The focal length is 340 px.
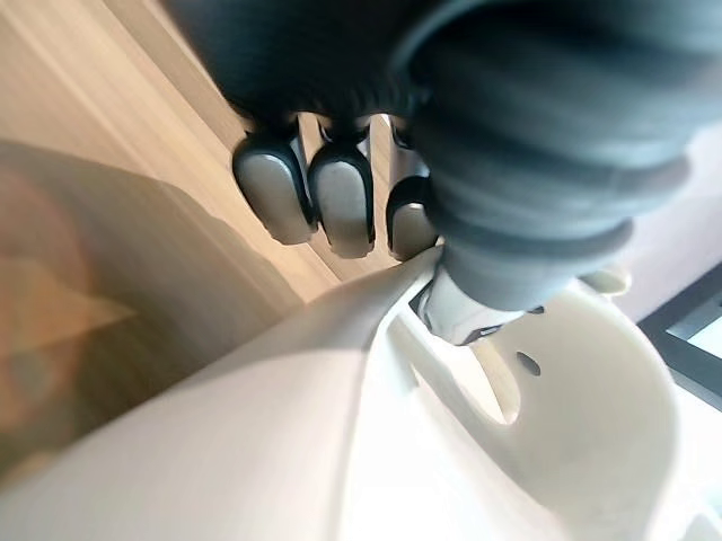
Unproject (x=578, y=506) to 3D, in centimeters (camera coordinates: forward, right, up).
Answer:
(15.5, 9.4, -10.3)

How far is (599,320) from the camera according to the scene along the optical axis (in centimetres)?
13.1

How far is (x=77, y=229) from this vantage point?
0.291 ft

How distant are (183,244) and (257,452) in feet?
0.226

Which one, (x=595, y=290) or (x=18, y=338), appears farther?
(x=595, y=290)

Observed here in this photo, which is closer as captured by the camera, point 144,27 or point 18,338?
point 18,338

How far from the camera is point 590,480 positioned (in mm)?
159

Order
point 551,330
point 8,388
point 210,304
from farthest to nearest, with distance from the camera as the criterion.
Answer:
1. point 551,330
2. point 210,304
3. point 8,388

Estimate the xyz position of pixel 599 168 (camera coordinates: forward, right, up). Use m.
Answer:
(0.047, 0.032, 0.016)

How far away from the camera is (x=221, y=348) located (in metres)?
0.110

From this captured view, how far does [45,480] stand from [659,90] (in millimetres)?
125

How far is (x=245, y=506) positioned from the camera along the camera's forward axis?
2.49 inches

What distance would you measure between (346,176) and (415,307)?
1.71 inches

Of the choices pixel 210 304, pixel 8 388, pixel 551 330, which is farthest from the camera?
pixel 551 330

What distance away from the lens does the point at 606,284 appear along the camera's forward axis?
12.8cm

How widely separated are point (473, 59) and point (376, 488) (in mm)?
114

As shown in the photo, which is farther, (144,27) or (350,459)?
(144,27)

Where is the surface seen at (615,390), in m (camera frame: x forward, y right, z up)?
(0.151, 0.107, -0.048)

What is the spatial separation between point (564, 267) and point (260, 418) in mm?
72

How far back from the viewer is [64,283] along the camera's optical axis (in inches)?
3.31

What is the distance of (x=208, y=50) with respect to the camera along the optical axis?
5.8 centimetres

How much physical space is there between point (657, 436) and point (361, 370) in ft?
0.457

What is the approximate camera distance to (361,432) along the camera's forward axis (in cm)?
10.9
